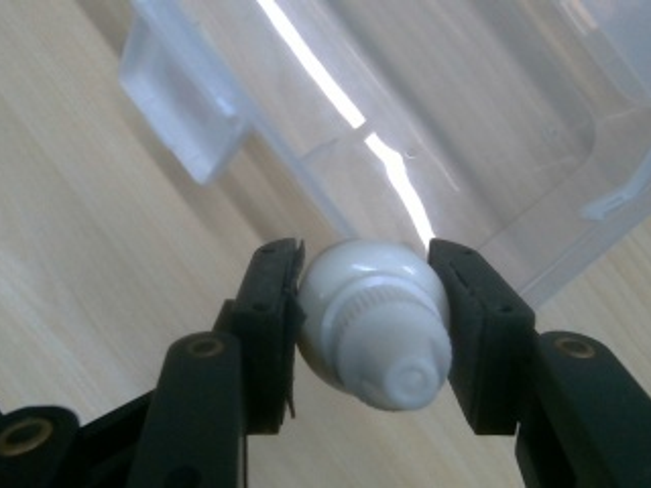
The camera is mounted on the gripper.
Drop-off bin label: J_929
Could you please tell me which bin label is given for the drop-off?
The drop-off bin label is J_929.
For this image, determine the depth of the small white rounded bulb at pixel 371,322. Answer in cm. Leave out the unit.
7.4
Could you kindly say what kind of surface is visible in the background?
It is a light, pale brown surface with a wood-grain pattern.
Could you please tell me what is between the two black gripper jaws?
A small white rounded object that looks like a bottle with a ridged cap is between the gripper jaws.
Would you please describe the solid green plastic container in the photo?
The plastic container is not solid green; it is clear and see-through.
